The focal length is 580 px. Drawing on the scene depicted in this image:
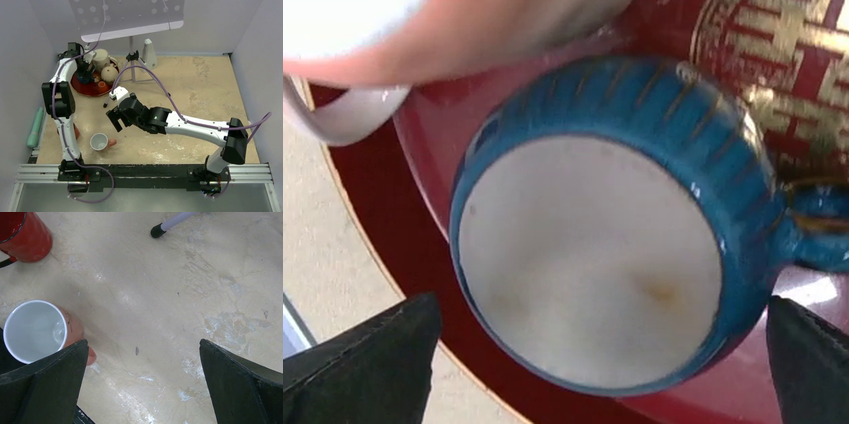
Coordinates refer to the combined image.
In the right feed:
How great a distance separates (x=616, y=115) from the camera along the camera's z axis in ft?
0.381

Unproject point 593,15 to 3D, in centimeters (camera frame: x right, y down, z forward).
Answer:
(0.7, -4.8, 14.3)

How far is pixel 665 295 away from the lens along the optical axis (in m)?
0.123

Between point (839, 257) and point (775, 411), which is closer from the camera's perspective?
point (839, 257)

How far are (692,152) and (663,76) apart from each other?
2.0 centimetres

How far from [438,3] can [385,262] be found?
0.129 m

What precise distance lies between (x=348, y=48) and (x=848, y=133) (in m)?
0.129

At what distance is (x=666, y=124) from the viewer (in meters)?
0.115

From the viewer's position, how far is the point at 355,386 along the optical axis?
105 mm

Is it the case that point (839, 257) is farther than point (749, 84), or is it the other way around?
point (749, 84)

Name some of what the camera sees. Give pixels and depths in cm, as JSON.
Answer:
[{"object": "blue ribbed mug", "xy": [606, 248], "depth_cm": 12.4}]

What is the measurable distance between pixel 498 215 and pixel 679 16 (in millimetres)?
81

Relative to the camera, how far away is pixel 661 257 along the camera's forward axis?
12.0 cm

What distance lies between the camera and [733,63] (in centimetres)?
16.2

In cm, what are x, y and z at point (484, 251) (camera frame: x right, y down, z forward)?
(-1.8, 0.9, 13.5)

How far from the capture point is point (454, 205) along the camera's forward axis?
0.138 meters

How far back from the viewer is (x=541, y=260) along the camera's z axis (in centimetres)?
13.0

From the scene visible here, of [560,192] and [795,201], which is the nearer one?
[560,192]
